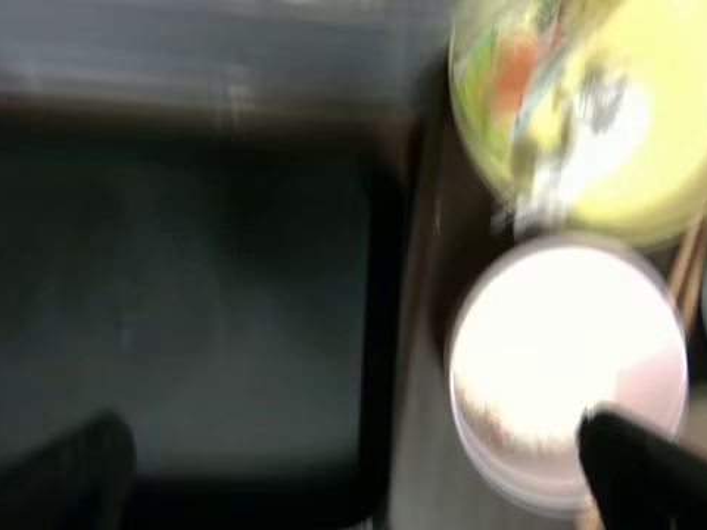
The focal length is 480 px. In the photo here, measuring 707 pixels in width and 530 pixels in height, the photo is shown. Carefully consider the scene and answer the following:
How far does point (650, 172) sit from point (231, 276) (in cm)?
24.5

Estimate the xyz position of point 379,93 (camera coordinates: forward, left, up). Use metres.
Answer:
(0.255, -0.014, 0.091)

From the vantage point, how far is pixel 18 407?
233mm

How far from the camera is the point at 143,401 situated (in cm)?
24.0

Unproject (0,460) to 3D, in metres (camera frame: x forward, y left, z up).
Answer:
(0.232, 0.173, -0.096)

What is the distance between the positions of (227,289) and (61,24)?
15.6 cm

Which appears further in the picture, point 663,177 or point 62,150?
point 663,177

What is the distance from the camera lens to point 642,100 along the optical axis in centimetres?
27.6

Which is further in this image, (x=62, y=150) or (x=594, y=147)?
(x=594, y=147)

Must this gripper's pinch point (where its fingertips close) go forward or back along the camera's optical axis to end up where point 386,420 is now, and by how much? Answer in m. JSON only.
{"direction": "forward", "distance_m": 0.155}

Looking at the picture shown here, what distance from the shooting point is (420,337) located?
26.0cm

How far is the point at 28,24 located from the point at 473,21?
0.230m

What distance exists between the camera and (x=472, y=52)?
258mm

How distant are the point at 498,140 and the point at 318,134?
0.098 m

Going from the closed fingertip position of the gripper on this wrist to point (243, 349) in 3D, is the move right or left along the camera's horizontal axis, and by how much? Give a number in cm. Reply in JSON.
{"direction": "left", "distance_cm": 5.6}

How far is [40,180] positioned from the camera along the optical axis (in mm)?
236

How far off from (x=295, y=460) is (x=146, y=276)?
0.401ft

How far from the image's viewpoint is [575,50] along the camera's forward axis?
0.271 meters

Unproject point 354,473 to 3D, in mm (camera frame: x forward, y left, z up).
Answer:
(254, 0, -111)

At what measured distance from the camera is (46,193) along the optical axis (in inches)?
9.30

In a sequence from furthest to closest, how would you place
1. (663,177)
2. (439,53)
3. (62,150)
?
(663,177) > (439,53) > (62,150)

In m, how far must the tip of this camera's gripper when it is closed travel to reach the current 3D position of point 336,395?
0.163

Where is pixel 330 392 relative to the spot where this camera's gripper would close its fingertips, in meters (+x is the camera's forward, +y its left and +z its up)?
(0.158, 0.011, -0.034)

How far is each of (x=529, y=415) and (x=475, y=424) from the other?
0.127 ft

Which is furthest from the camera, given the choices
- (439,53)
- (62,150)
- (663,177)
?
(663,177)

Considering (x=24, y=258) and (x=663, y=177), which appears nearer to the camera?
(x=24, y=258)

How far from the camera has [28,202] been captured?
23.5 centimetres
